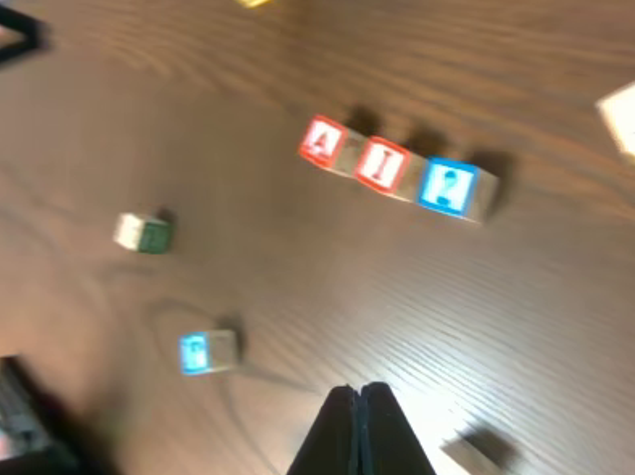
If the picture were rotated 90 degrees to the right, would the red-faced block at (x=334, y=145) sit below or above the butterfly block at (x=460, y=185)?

above

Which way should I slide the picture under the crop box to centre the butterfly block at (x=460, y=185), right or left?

left

